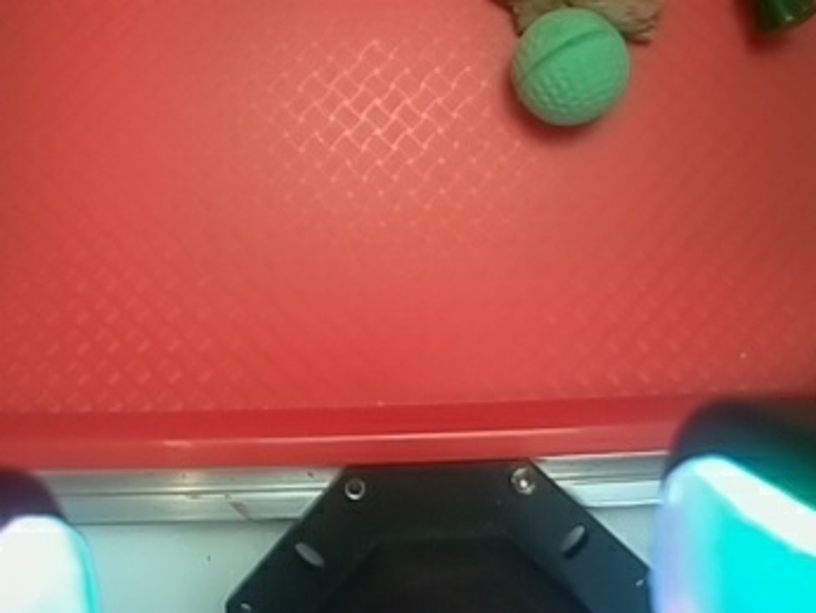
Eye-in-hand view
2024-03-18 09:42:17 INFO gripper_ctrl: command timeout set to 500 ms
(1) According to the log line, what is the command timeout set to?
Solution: The command timeout is set to 500 ms.
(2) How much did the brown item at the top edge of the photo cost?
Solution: The cost of the brown item cannot be determined from the photo.
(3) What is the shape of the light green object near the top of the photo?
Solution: Round, like a ball.
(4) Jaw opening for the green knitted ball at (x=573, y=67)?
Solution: Approximately 4.1 cm
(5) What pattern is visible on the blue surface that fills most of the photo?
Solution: The surface is red, not blue; it has a woven-looking texture.
